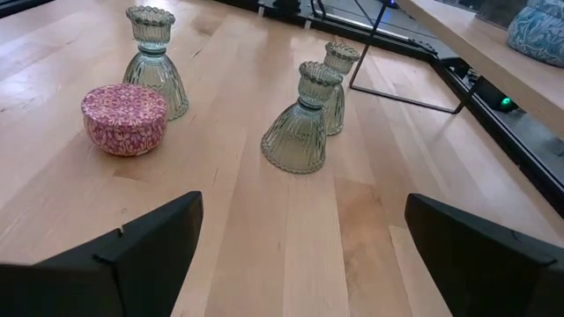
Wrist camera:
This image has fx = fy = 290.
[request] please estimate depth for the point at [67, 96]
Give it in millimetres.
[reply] 274 mm
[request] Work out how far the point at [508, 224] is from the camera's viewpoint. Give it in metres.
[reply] 0.302 m
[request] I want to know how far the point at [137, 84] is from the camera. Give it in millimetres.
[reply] 250 mm
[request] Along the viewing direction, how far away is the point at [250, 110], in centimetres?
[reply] 33.8 cm
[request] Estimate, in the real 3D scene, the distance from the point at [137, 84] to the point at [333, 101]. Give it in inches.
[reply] 8.0 in
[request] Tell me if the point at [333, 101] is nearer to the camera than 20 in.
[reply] Yep
